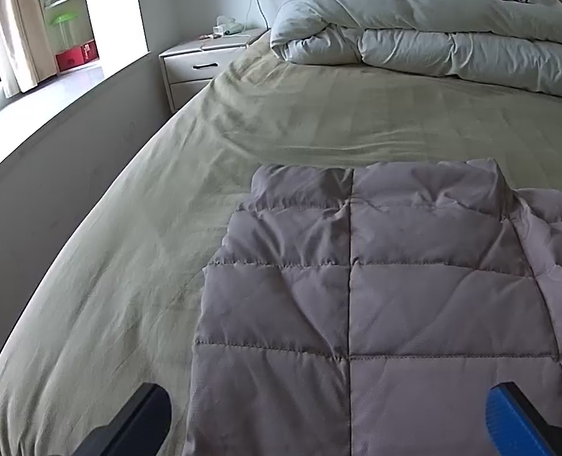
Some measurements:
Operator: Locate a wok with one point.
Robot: Can't see any wok.
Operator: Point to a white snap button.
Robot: Not visible.
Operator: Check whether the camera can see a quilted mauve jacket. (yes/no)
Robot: Yes.
